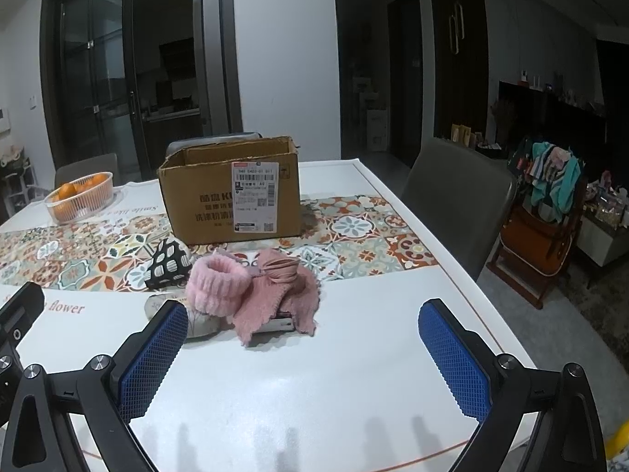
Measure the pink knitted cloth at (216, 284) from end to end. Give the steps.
Real size: about 6.5 cm
Edge pixels: (190, 273), (242, 296)
Size in pixels = sqrt((242 - 190)^2 + (296 - 273)^2) = 57 px
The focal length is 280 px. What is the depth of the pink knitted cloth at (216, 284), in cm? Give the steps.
Distance = focal length * real size / size in pixels = 280 * 6.5 / 57 = 31.9 cm
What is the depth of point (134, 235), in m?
0.539
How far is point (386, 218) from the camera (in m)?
0.545
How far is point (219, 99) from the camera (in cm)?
164.2
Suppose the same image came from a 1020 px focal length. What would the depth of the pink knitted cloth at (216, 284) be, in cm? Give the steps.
Distance = focal length * real size / size in pixels = 1020 * 6.5 / 57 = 116.3 cm
